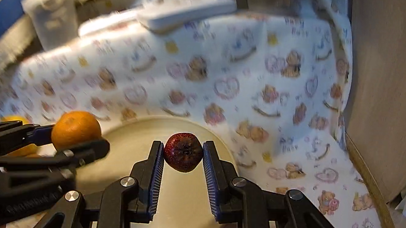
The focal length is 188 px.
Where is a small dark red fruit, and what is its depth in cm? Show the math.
Pixel: (183, 152)
Edge pixels: (167, 139), (199, 163)
Span in pixels = √((199 − 167)² + (163 − 139)²) = 40 px
Actual span ≈ 2.5 cm
Depth = focal length × actual span ÷ span in pixels = 188 × 2.5 ÷ 40 = 11.8 cm
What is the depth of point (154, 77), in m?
0.252
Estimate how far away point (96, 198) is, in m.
0.068
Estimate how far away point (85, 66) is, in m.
0.244
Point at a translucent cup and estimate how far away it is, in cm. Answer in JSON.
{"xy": [51, 20], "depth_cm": 22.5}
